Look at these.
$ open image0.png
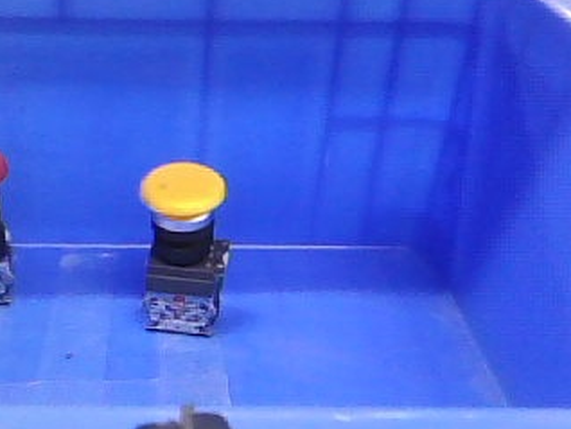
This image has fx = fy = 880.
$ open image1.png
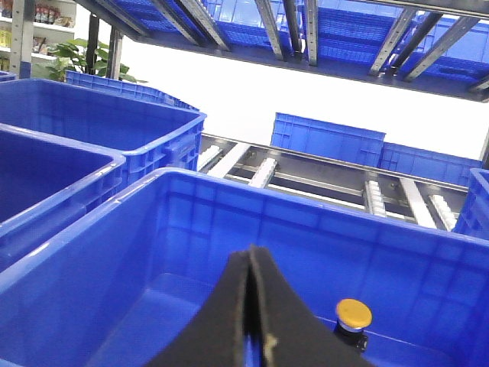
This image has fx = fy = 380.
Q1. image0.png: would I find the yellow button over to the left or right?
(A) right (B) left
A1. (B)

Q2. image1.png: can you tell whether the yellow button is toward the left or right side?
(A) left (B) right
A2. (B)

